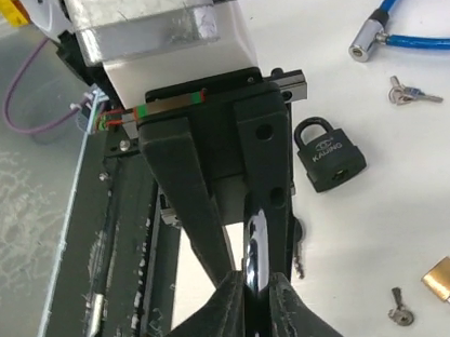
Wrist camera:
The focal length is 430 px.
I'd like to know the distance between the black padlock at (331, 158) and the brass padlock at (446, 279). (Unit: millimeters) Looks like 153mm.
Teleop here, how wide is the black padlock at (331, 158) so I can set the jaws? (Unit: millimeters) That'd be about 51mm.
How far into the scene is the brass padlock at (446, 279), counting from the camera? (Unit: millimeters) The depth is 347mm.
